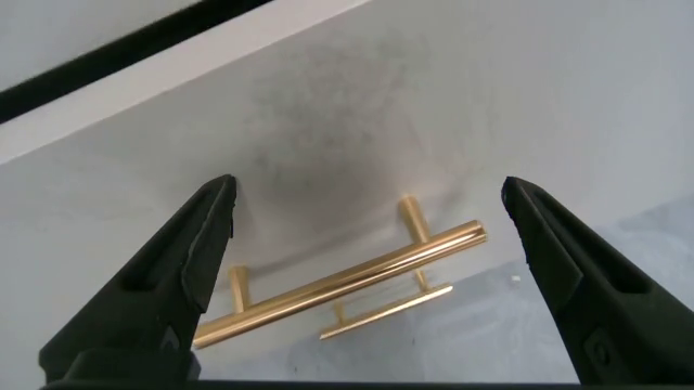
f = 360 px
3D distance between the spot at (x=544, y=328) and the spot at (x=412, y=327) (centimetres) = 18.9
the spot at (x=514, y=372) depth (centimetres) = 49.8
Euclidean distance the spot at (x=676, y=272) to the spot at (x=423, y=348) (centimetres) = 36.7
